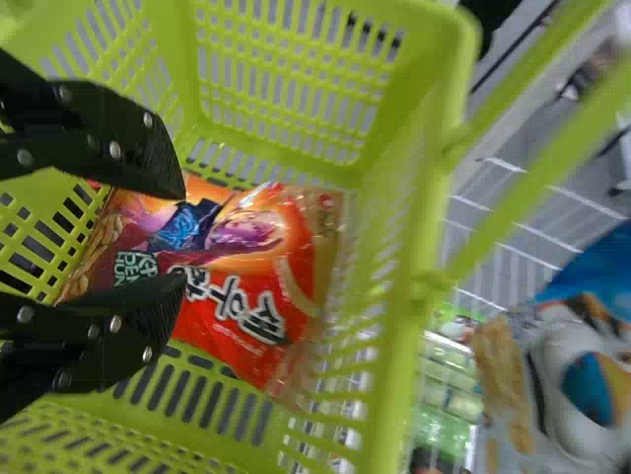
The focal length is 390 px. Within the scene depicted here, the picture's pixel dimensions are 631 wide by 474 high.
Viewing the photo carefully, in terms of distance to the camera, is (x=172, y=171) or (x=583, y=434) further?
(x=583, y=434)

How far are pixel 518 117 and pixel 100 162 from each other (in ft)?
1.180

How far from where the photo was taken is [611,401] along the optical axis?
0.288 metres

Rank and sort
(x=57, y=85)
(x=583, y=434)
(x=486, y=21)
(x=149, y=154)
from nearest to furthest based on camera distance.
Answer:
(x=57, y=85) < (x=149, y=154) < (x=583, y=434) < (x=486, y=21)

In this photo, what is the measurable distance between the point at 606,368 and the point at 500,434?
0.381ft

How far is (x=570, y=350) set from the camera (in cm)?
32.4

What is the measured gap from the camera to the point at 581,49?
29.8 centimetres

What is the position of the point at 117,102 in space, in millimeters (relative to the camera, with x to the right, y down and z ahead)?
(-68, -45, 131)

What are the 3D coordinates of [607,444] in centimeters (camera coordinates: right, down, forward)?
(21.0, 15.3, 28.1)

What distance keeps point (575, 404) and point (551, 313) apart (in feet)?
0.259

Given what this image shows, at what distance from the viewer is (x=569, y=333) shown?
331mm

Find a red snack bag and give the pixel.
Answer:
[246, 306]

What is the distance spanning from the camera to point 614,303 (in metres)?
0.313

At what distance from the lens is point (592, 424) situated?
0.959 ft

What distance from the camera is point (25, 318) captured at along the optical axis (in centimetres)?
9.8

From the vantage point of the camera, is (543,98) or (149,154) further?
(543,98)

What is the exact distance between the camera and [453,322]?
670 millimetres

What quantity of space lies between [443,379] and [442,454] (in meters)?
0.109
